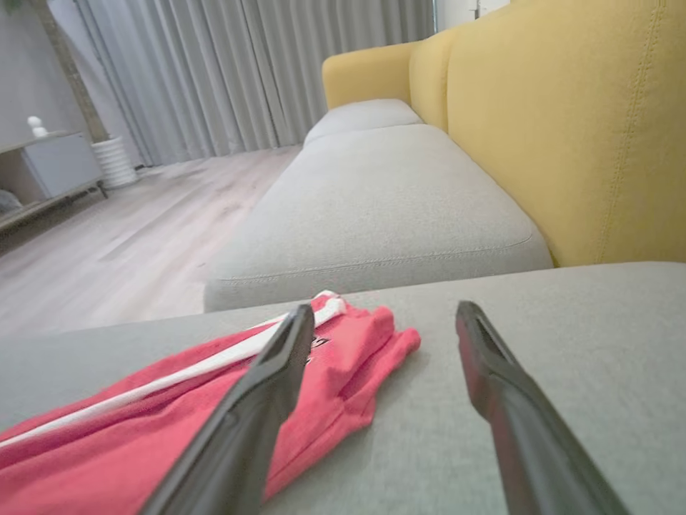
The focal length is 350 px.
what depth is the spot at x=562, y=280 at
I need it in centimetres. It's roughly 33.6 centimetres from the lens.
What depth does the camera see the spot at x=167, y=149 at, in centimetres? That's 363.3 centimetres.
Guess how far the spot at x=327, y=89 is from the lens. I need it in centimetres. 263.1 centimetres.
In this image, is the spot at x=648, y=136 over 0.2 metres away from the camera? yes
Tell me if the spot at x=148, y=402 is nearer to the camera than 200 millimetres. no
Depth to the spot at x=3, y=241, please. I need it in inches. Looks like 89.9 inches.
